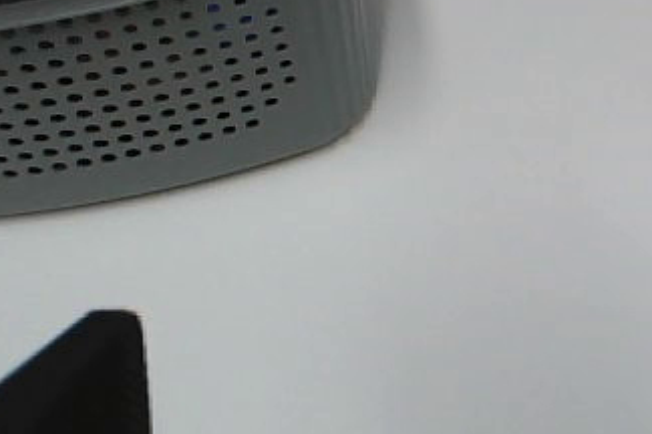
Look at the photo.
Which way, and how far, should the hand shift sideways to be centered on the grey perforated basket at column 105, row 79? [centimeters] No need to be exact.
12 centimetres left.
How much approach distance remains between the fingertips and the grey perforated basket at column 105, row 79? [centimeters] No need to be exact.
26 centimetres.
